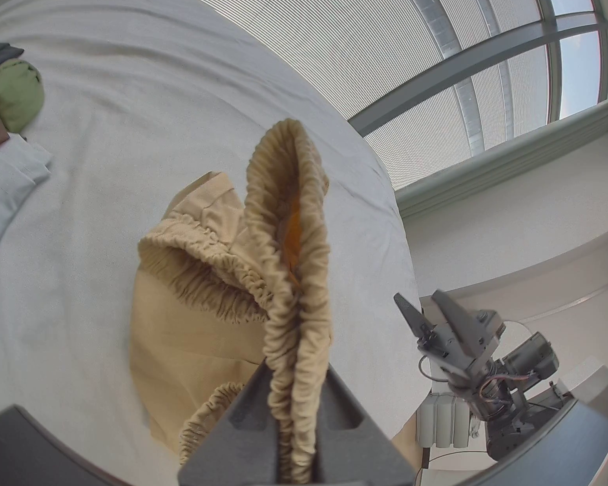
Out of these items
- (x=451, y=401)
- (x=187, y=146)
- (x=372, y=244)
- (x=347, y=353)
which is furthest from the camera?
(x=451, y=401)

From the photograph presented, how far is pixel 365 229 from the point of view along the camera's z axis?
64.7 cm

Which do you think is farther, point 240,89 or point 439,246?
point 439,246

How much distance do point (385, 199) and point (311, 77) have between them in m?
0.789

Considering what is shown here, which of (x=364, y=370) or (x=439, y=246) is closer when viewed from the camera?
(x=364, y=370)

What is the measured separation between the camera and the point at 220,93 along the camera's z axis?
0.346 m

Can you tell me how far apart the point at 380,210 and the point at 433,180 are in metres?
0.952

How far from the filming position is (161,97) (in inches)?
9.50

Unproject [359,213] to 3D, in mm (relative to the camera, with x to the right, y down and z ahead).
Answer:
(181, -95, 654)

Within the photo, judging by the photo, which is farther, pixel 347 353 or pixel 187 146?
pixel 347 353

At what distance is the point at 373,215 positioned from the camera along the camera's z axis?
757 millimetres

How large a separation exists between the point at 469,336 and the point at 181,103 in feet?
1.616

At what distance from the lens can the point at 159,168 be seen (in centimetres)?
22.0

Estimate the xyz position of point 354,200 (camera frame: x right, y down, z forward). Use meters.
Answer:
(0.167, -0.140, 0.660)

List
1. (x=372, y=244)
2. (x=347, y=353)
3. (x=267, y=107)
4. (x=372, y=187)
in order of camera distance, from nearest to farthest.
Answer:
(x=347, y=353)
(x=267, y=107)
(x=372, y=244)
(x=372, y=187)

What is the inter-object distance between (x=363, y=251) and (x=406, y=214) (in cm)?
142.4

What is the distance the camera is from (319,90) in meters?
1.026

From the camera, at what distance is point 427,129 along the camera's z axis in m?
1.131

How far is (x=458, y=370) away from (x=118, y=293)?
0.361 m

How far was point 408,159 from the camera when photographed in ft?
4.478

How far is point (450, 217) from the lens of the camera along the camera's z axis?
1589mm

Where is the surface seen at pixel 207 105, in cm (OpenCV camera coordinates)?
(-17.6, -25.9, 31.2)

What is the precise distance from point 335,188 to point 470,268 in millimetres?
1595
